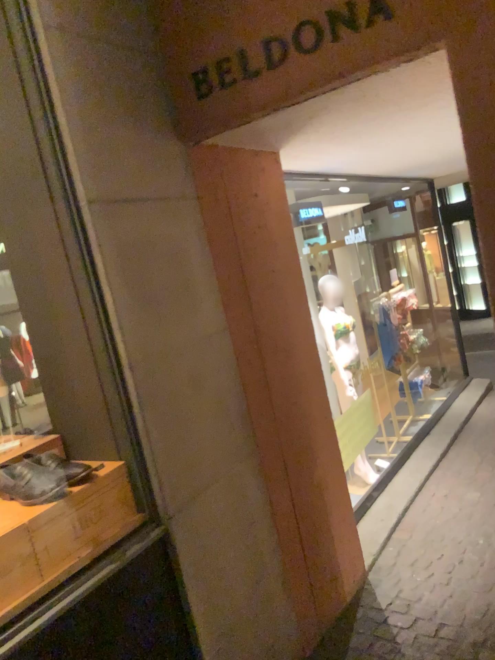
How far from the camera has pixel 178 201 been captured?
6.40 feet

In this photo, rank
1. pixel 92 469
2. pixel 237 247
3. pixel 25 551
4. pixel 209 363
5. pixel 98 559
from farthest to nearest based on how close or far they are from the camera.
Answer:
pixel 237 247
pixel 209 363
pixel 92 469
pixel 98 559
pixel 25 551

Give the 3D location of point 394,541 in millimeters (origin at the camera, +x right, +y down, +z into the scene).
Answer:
(829, 1223, 3092)

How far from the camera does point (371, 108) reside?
2123 millimetres

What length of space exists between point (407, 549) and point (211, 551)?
155 centimetres

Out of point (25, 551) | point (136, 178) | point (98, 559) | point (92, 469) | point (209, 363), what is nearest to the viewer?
point (25, 551)

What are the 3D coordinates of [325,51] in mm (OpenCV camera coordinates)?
(241, -833, 1697)

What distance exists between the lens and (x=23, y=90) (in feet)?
5.47

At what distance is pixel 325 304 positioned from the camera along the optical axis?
4574mm

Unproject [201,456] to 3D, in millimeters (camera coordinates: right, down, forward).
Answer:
(-155, 459, 1898)

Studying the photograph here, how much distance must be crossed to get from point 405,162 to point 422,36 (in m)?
2.35

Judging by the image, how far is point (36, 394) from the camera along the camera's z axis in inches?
77.6

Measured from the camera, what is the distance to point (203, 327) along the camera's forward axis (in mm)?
1994

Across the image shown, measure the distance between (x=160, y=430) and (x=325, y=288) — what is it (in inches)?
120

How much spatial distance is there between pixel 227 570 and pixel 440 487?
230 centimetres

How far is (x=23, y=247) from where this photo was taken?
1.81 m

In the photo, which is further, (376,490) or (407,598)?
(376,490)

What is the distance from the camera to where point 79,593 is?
147 cm

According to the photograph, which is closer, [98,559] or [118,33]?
[98,559]

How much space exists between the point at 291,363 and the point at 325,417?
358 millimetres

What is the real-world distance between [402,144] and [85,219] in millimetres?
2067

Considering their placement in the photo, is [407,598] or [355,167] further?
[355,167]

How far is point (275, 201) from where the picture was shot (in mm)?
2506
